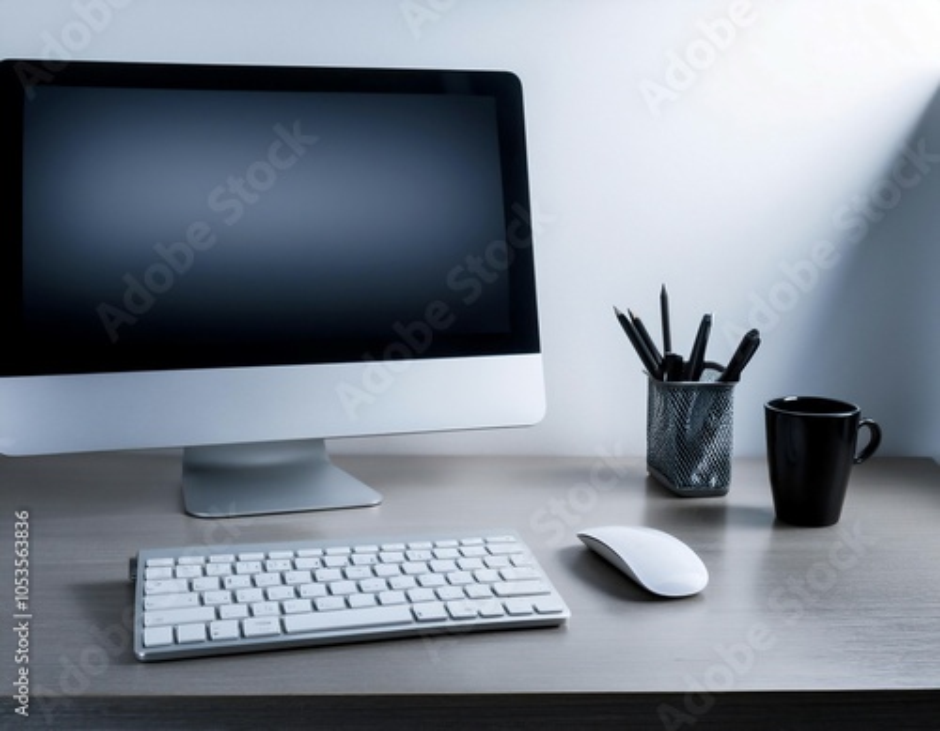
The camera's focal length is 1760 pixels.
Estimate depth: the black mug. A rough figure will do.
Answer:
1.4 m
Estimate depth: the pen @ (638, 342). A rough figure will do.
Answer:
1.5 m
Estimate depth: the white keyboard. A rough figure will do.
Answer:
1.2 m
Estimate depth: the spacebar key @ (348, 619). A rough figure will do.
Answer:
1.1 m
